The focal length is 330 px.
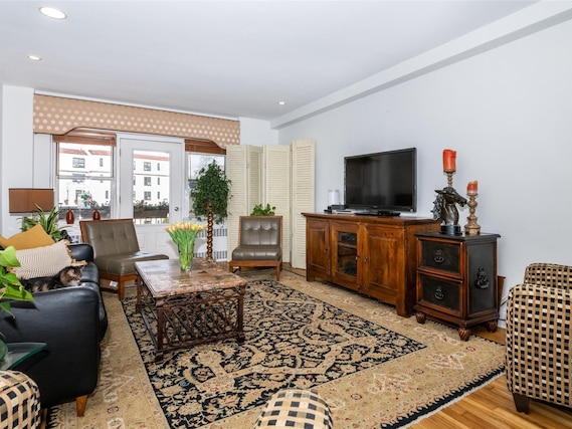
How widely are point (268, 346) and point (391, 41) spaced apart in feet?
9.76

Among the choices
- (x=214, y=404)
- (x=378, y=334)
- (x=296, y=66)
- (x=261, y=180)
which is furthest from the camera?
(x=261, y=180)

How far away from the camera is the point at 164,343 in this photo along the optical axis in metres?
2.40

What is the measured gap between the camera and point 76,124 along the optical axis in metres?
4.72

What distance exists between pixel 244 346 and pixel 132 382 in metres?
0.82

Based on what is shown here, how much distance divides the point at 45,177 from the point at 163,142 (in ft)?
5.94

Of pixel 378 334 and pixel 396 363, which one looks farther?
pixel 378 334

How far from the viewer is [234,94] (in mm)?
4763

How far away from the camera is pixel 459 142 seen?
3.42 meters

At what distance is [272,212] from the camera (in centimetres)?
567

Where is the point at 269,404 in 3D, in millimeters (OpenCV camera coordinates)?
(-41, 473, 817)

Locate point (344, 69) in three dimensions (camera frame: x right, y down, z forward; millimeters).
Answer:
(677, -1694, 3877)

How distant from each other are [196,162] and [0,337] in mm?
4777

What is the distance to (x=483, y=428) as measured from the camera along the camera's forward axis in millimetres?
1679

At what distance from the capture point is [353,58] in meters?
3.58

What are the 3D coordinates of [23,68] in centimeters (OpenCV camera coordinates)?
(-309, -171, 375)

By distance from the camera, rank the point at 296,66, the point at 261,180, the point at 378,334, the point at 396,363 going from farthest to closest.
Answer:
the point at 261,180, the point at 296,66, the point at 378,334, the point at 396,363

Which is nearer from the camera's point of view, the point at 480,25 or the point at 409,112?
the point at 480,25

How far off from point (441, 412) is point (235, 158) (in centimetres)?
482

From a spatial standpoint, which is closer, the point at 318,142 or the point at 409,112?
the point at 409,112

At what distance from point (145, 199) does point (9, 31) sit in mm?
2952

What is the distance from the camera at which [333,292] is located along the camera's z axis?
4026 mm

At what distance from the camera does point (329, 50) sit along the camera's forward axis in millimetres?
3367
